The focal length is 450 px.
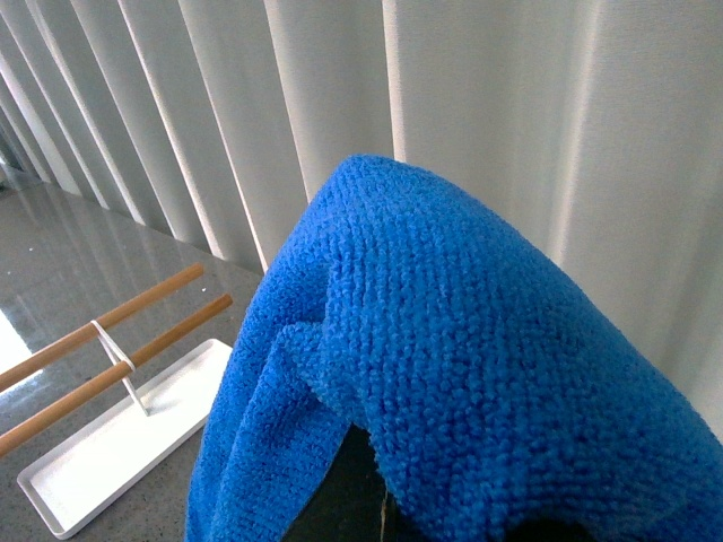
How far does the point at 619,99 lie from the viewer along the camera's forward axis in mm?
298

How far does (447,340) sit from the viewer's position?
0.064 meters

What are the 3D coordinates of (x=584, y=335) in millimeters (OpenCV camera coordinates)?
(35, 9, 70)

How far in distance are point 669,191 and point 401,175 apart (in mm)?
325

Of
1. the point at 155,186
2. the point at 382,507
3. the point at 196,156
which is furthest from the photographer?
the point at 155,186

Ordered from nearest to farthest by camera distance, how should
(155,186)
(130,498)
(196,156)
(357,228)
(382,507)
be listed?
(382,507)
(357,228)
(130,498)
(196,156)
(155,186)

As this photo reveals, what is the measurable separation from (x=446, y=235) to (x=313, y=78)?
1.397 feet

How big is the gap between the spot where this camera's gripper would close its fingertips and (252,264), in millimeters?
727

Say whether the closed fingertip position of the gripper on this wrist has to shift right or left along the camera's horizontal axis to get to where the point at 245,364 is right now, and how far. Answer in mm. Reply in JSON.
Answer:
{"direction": "left", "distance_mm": 34}

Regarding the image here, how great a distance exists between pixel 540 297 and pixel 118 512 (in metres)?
0.486

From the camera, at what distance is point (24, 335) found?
0.685 meters

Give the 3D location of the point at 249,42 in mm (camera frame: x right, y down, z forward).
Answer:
(-124, -259, 493)

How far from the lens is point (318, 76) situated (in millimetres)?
451

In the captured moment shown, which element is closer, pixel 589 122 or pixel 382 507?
pixel 382 507

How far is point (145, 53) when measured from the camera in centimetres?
59.2

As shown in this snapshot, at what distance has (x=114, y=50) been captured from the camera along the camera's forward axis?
0.686 m

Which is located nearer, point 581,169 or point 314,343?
point 314,343

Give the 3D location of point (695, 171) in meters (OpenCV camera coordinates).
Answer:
(0.241, -0.076, 0.321)

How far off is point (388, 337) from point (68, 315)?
0.811 meters

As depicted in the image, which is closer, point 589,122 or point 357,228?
point 357,228

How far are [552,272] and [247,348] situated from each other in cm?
6.4

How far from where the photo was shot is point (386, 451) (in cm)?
6.4

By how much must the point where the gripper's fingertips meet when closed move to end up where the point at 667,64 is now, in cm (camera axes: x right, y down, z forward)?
(18.6, -15.7, 18.2)

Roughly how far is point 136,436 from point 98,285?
41.0 cm

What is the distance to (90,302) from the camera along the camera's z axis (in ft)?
2.454

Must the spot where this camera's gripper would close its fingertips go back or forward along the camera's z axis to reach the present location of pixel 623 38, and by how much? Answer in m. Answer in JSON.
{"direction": "forward", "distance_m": 0.176}

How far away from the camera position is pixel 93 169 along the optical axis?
40.38 inches
